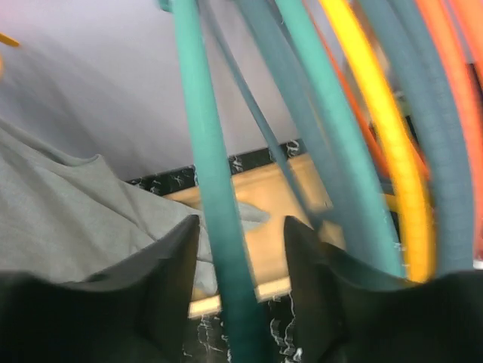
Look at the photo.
camera to the thick teal bar at (237, 327) distance pls
In mm, please. 105 mm
How far to the side of the end effector does the thick teal bar at (237, 327) lie? In mm, please. 1 mm to the left
